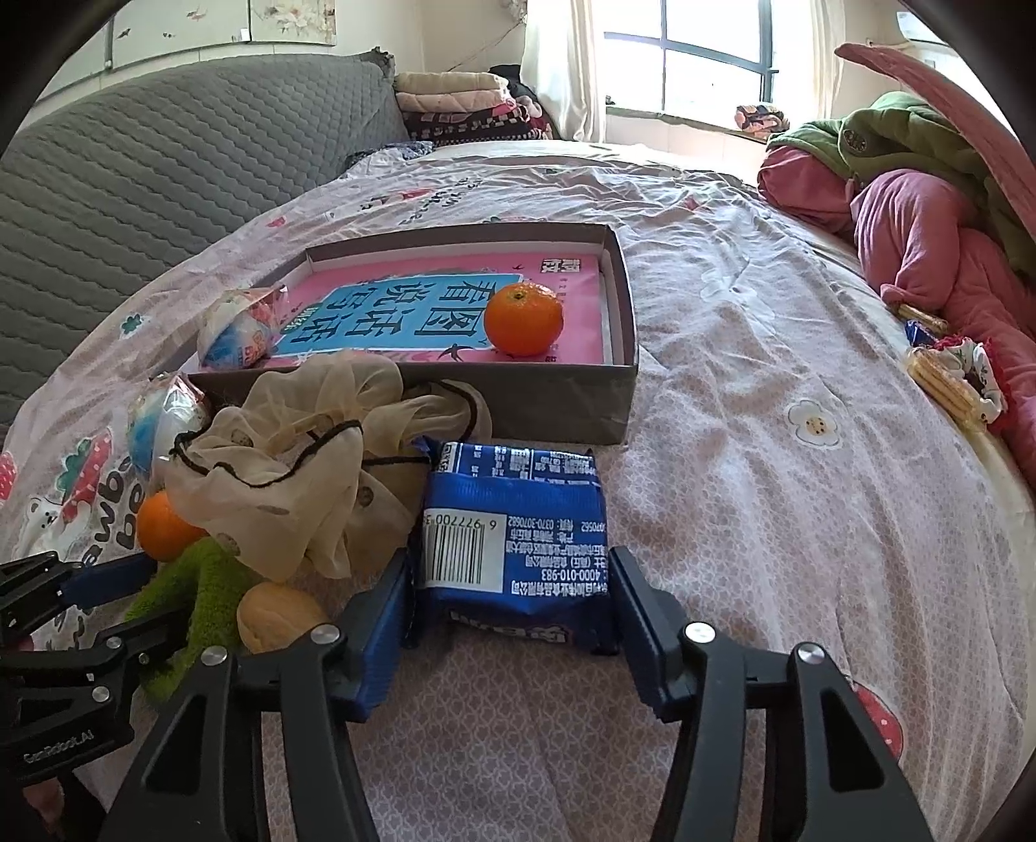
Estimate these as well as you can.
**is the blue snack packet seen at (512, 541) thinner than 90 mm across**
Yes.

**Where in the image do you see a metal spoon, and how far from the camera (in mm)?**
Metal spoon not visible.

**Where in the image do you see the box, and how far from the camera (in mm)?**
(609, 388), 145 mm

